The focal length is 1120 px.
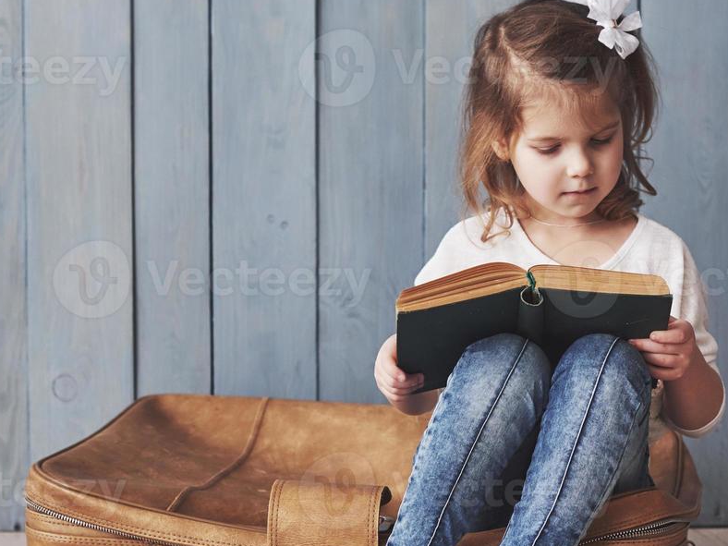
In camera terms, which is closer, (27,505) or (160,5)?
(27,505)

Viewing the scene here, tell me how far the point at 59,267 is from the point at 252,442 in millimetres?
429

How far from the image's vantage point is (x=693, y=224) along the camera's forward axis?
180cm

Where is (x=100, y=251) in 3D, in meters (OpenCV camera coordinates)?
(-0.42, -0.03, 1.82)

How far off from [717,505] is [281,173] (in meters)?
0.90

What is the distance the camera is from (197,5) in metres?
1.80

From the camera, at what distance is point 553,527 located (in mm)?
1186

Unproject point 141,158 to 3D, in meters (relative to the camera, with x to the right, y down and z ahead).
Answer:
(-0.36, -0.18, 1.82)

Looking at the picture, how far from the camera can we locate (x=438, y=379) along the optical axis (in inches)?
52.7

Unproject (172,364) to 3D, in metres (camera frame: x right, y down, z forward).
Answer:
(-0.31, 0.15, 1.85)

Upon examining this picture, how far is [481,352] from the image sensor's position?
4.15ft

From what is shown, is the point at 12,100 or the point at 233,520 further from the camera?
the point at 12,100

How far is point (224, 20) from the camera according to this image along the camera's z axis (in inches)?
71.1

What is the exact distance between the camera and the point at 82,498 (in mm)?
1341

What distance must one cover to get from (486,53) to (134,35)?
2.04 ft

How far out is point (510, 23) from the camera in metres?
1.46

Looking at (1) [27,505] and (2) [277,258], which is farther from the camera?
(2) [277,258]

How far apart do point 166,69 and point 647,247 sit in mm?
820

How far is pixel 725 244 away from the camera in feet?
5.91

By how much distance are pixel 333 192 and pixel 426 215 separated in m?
0.15

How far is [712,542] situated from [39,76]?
1.30m
